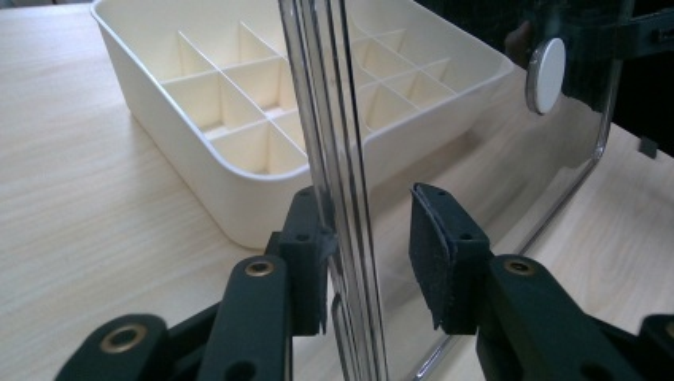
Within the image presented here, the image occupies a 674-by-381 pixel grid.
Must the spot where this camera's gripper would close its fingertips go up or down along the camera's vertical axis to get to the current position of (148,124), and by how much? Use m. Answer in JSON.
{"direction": "up", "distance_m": 0.054}

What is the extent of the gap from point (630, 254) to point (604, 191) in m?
0.081

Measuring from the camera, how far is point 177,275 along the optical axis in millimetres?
199

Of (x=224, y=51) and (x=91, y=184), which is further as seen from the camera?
(x=224, y=51)

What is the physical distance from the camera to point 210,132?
0.901ft

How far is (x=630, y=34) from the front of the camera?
23.6cm

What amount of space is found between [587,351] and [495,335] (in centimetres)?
2.2

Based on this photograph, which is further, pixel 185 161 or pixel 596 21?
pixel 596 21

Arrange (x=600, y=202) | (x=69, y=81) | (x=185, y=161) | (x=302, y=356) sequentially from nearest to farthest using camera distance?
(x=302, y=356) < (x=185, y=161) < (x=69, y=81) < (x=600, y=202)

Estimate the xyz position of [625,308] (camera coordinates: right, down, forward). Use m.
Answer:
(0.219, 0.090, 0.260)

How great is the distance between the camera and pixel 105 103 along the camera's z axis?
0.273 meters

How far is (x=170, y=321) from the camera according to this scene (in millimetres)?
183

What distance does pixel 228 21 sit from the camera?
301 mm

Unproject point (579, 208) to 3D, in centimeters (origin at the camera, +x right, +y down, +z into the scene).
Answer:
(23.2, 1.7, 32.7)

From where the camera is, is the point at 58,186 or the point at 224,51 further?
the point at 224,51

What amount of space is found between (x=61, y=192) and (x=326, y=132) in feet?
0.725

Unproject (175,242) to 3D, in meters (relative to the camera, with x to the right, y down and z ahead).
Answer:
(-0.099, 0.032, 0.212)

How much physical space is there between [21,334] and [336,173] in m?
0.188

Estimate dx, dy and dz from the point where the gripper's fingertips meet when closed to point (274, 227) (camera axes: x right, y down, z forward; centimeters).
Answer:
(-4.6, 1.4, 8.6)

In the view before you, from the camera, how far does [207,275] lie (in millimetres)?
203

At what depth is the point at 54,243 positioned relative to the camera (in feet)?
0.638

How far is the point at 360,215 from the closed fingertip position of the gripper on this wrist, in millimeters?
28

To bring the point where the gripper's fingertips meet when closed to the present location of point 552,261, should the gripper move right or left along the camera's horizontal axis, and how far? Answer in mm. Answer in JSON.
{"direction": "right", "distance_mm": 163}

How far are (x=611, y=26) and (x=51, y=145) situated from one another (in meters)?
0.398

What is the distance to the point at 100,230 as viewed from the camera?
0.205 meters

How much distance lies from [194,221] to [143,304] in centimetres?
5.8

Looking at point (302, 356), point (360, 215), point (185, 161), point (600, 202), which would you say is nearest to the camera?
point (360, 215)
